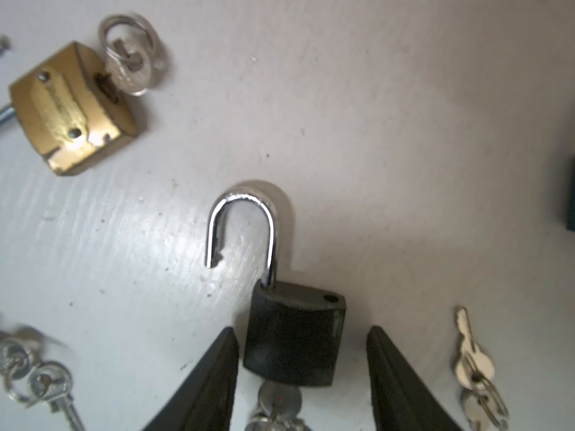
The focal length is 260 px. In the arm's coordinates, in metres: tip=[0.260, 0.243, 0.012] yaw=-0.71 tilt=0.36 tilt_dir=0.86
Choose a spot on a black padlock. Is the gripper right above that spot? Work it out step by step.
Black padlock: at (297, 314)
Spot straight below the gripper: (300, 341)
Gap right in the picture ≈ 0.000 m
Gap up in the picture ≈ 0.014 m
Picture right, in the arm's axes = (cos(yaw), sin(yaw)) = (cos(-0.71), sin(-0.71)) = (0.758, -0.652)
Picture up, in the arm's axes = (-sin(yaw), cos(yaw)) = (0.652, 0.758)
Move = gap right × picture right + gap up × picture up = 0.000 × (0.758, -0.652) + 0.014 × (0.652, 0.758) = (0.009, 0.011) m
New position = tip + move = (0.260, 0.243) + (0.009, 0.011) = (0.269, 0.254) m
Length of the move = √(0.009² + 0.011²) = 0.014 m
Lined up (within 0.02 m)? 0.014 < 0.02, so yes
